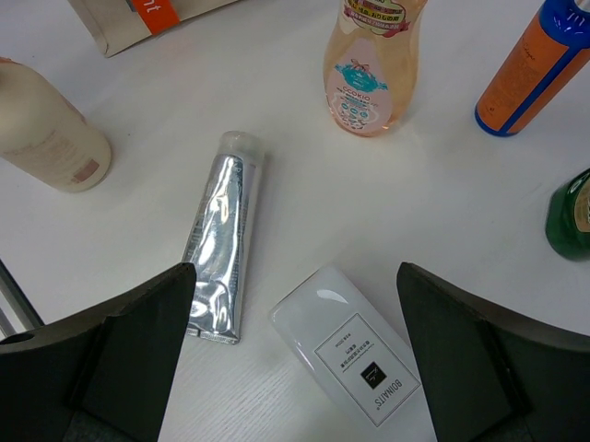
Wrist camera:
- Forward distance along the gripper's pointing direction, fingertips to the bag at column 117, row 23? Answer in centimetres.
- Approximately 37 cm.
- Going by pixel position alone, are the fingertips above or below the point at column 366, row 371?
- The fingertips appear above the point at column 366, row 371 in the picture.
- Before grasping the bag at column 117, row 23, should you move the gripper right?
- Nope
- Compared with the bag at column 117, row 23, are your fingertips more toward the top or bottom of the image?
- The fingertips are closer to the bottom edge than the bag at column 117, row 23.
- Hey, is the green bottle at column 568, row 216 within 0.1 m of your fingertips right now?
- Nope
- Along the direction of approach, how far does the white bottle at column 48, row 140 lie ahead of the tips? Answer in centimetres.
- 18 cm ahead.
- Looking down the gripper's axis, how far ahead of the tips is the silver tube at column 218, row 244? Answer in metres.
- Around 0.12 m forward.
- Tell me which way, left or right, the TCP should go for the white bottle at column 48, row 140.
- It's left for the white bottle at column 48, row 140.
